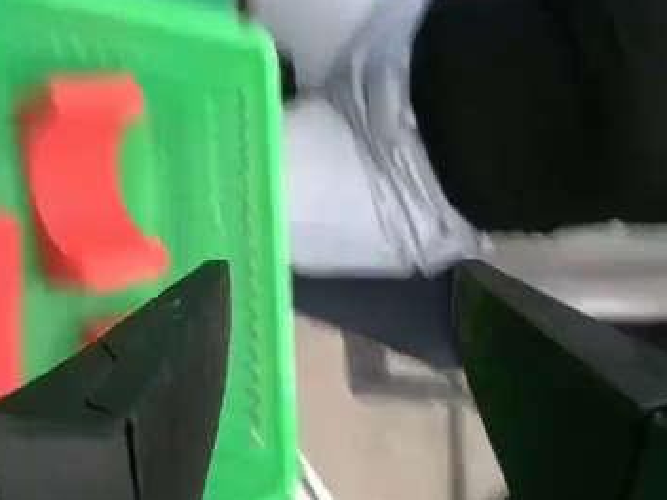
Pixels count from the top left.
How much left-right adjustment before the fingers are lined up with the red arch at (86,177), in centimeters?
Estimate: 6.9 centimeters to the left.
